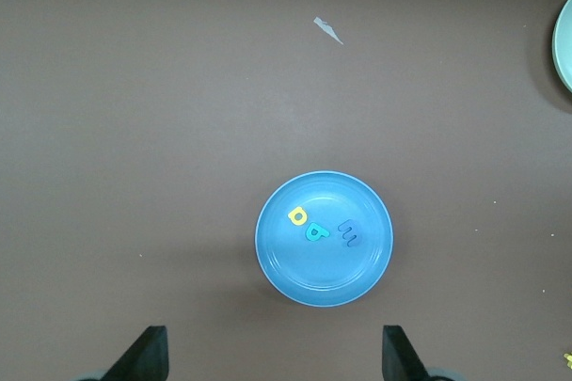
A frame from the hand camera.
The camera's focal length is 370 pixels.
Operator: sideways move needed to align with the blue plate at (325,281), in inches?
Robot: Estimate: 1.9 in to the right.
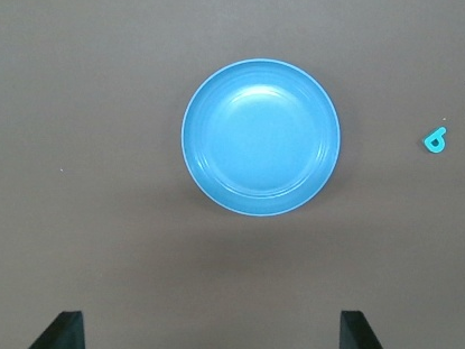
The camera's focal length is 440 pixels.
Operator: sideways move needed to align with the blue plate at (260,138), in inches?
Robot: Estimate: 1.4 in to the right.
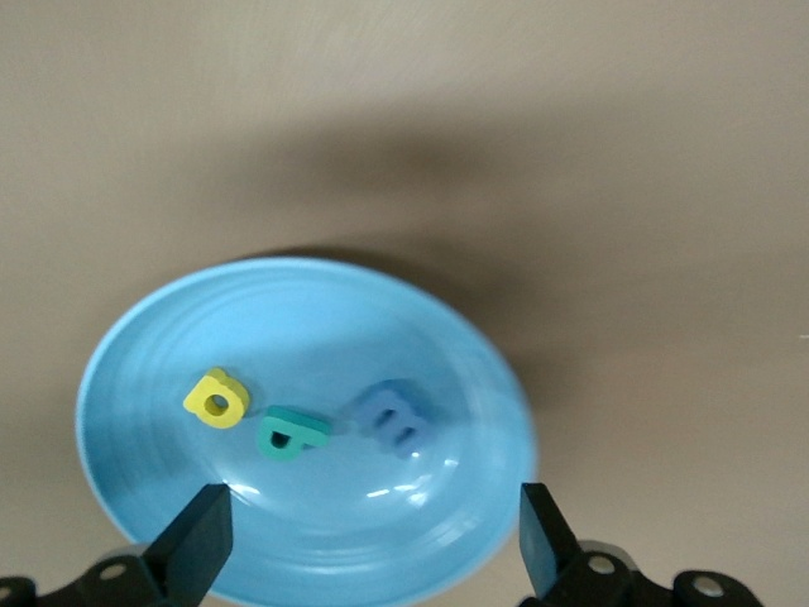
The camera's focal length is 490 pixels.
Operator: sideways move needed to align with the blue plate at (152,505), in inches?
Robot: Estimate: 4.5 in to the left.
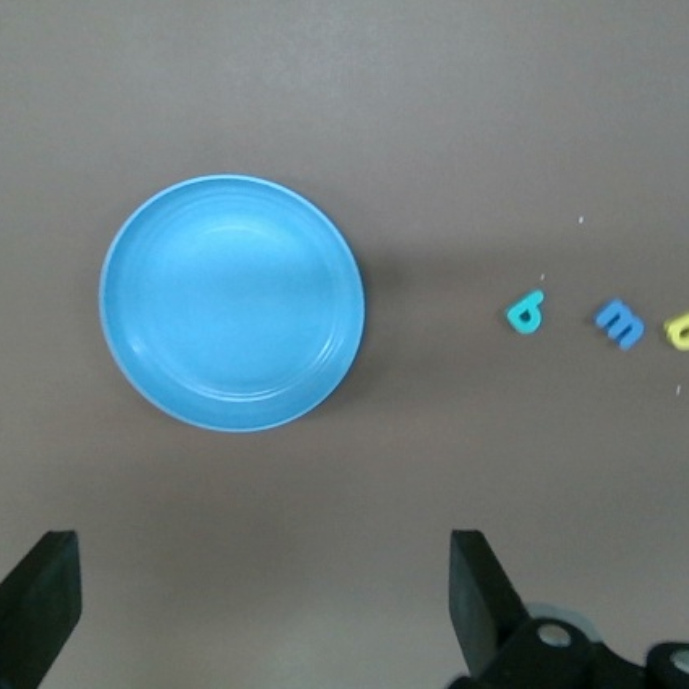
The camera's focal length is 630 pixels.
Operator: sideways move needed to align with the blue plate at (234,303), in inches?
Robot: Estimate: 1.8 in to the left.
